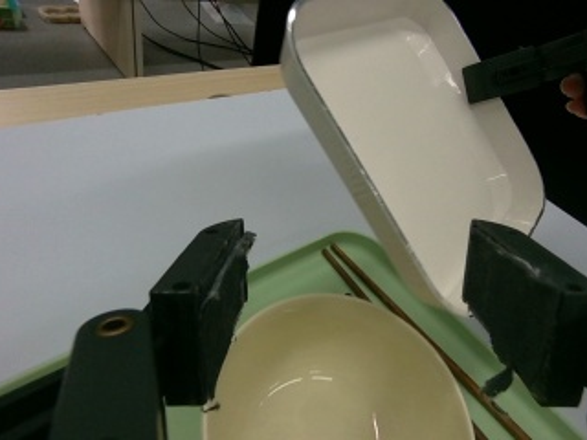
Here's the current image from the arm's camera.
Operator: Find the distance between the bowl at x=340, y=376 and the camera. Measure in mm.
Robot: Approx. 244 millimeters
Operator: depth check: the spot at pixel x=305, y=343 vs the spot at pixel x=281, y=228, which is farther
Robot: The spot at pixel x=281, y=228
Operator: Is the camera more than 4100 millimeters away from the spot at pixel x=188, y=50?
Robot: No
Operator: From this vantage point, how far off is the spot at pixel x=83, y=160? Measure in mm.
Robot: Approx. 339 millimeters
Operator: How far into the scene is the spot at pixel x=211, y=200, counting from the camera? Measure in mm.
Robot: Approx. 337 millimeters
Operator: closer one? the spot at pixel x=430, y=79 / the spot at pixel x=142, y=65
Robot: The spot at pixel x=430, y=79
